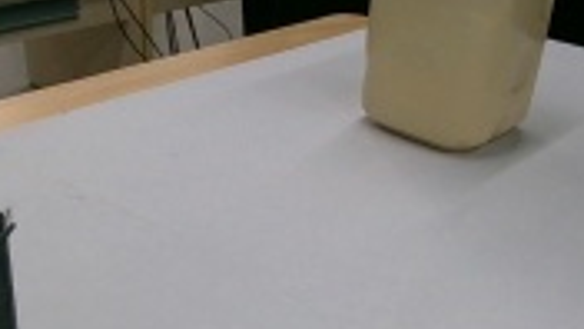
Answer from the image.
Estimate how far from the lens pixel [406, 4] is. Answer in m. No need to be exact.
0.39m.
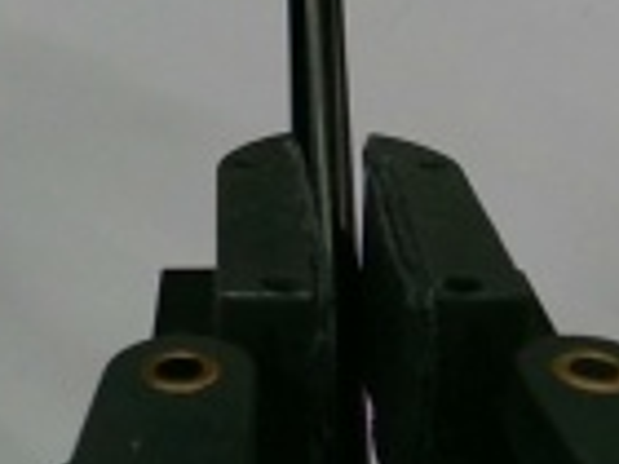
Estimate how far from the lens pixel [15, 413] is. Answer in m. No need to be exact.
0.22m.
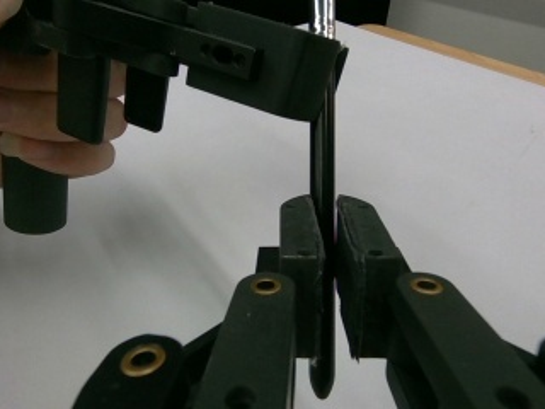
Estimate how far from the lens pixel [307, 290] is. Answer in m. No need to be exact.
0.08m.
